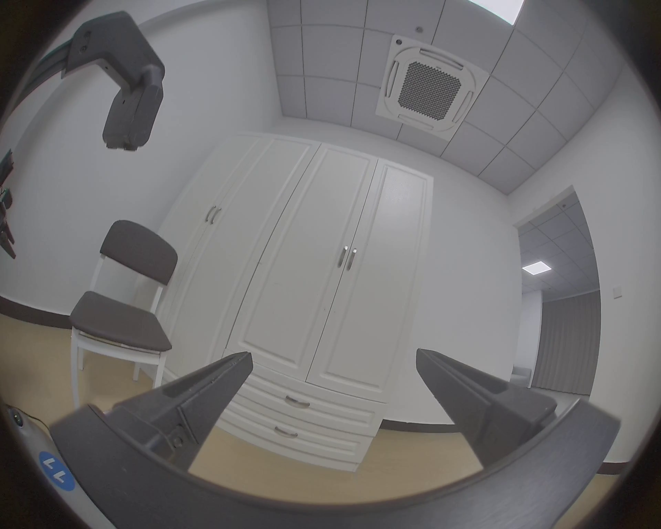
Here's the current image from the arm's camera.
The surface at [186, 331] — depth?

71.9 cm

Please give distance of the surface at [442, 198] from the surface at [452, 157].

76.5 cm

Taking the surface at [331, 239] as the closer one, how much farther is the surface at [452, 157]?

93.4 cm

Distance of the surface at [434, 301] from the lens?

136.4 cm

